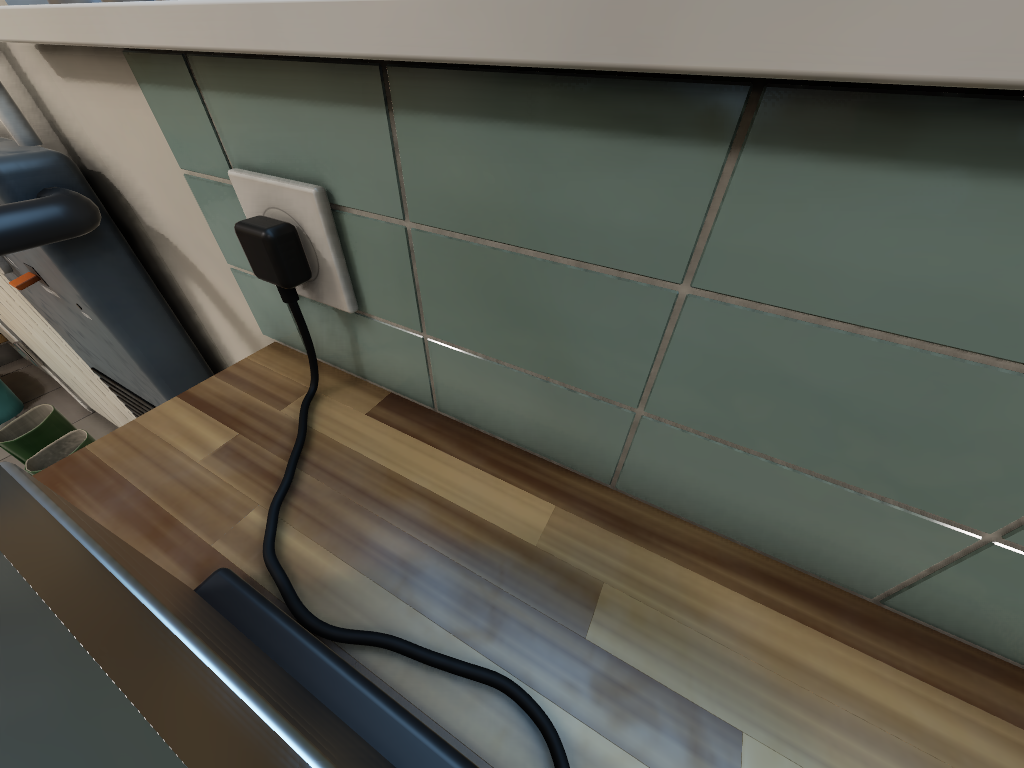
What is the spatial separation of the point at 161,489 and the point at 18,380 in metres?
2.369

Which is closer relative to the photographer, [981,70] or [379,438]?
[981,70]

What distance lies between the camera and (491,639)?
189 millimetres

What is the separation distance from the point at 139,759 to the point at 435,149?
0.203m

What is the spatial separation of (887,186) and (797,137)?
0.030m

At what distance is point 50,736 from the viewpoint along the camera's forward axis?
0.044m

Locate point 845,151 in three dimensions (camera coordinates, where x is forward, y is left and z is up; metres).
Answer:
(0.112, -0.101, 0.070)

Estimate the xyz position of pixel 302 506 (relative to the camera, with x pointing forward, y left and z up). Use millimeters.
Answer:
(241, 136, -79)

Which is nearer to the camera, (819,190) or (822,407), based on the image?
(819,190)

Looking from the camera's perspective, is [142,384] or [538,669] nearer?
[538,669]

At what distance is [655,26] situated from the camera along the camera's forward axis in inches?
4.06

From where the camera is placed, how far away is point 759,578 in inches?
8.45

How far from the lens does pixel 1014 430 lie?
132 mm

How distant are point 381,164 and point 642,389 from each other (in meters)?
0.181

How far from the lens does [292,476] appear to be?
0.253 metres

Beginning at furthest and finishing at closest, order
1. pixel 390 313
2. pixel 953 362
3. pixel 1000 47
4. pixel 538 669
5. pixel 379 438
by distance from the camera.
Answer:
pixel 379 438
pixel 390 313
pixel 538 669
pixel 953 362
pixel 1000 47

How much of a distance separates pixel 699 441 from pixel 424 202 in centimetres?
19.3

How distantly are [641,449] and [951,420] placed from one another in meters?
0.123

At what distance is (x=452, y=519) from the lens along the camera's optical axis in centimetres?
23.7

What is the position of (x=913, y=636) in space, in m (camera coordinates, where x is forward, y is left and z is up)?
(0.195, -0.211, -0.133)

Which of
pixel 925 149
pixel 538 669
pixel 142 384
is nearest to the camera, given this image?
pixel 925 149

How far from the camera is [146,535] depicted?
224mm

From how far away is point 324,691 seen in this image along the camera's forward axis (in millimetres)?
158
